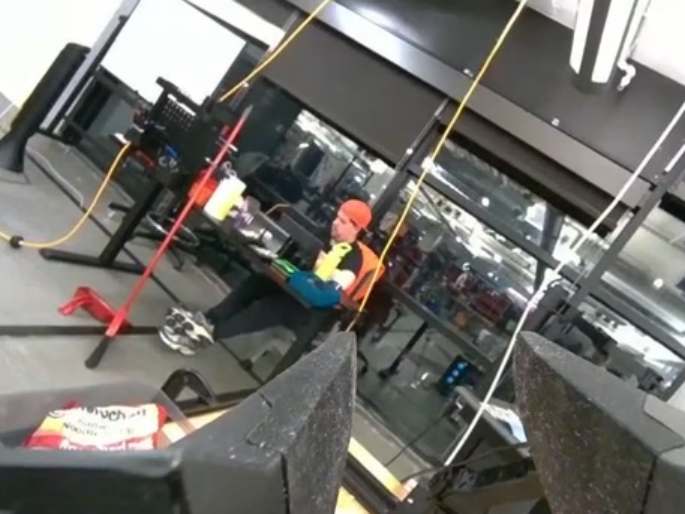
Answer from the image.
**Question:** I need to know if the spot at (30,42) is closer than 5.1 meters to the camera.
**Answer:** yes

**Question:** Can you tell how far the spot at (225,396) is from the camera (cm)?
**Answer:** 80

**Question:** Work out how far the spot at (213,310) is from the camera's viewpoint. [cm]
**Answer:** 288

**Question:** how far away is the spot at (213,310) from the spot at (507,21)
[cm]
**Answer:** 266

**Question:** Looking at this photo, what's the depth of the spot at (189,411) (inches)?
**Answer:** 28

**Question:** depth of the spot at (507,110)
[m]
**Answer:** 3.09

